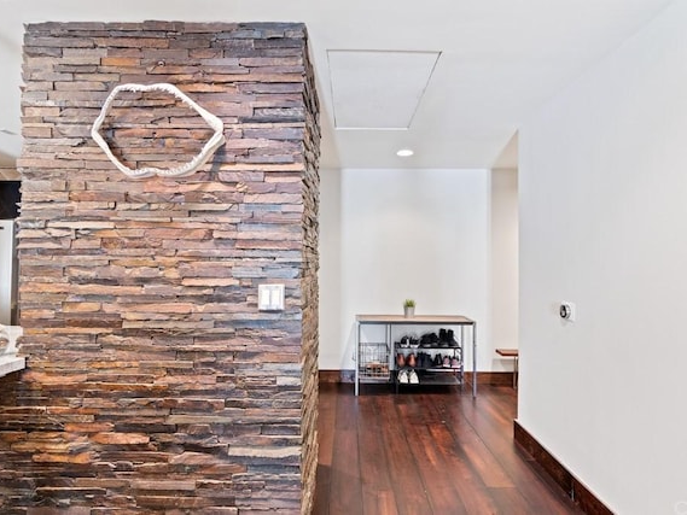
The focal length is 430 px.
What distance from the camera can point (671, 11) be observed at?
169 cm

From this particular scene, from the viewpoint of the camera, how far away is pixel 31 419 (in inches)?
74.1

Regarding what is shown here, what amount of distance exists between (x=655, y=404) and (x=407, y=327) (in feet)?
9.48

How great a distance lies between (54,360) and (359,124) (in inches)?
93.7

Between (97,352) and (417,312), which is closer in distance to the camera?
(97,352)

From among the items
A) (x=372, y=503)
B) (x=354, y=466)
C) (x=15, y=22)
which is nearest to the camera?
(x=15, y=22)

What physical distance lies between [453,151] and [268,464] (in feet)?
10.3

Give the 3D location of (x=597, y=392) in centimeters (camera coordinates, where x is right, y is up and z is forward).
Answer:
(126, -67, 215)

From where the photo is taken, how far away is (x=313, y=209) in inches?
95.0

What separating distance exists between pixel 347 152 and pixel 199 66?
223 cm

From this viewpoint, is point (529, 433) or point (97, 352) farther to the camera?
point (529, 433)

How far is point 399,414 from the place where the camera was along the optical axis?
3.68 meters

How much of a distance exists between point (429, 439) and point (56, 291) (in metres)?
2.53

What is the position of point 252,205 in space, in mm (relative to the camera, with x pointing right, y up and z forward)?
(-391, 225, 1882)

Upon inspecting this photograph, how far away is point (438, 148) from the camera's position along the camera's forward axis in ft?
12.8

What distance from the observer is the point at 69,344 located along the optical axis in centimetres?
189

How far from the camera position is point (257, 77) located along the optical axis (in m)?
1.89

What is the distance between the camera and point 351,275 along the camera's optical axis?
469 centimetres

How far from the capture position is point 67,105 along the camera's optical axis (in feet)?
6.28

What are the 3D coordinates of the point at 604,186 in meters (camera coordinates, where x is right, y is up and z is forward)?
(1.28, 0.35, 2.12)

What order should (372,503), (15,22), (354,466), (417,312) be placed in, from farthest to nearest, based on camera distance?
1. (417,312)
2. (354,466)
3. (372,503)
4. (15,22)

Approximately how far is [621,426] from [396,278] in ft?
9.39

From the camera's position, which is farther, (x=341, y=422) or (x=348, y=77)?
(x=341, y=422)
